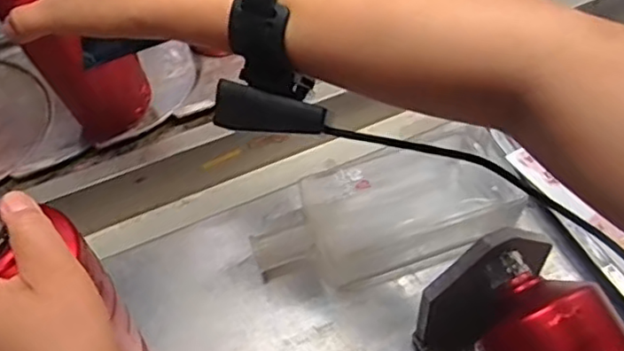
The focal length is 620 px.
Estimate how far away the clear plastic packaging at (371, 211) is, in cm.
52.3
